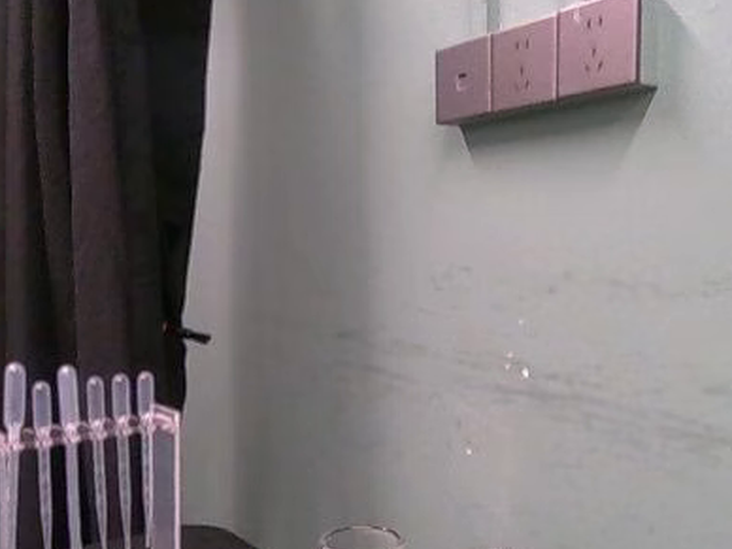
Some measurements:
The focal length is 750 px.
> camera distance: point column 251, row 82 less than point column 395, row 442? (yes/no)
No
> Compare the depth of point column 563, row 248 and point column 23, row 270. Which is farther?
Point column 23, row 270
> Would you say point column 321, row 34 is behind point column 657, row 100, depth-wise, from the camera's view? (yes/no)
Yes
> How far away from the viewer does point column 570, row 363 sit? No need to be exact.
79 centimetres
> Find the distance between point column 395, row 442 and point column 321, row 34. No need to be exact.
60 centimetres
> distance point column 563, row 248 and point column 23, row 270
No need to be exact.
71 centimetres
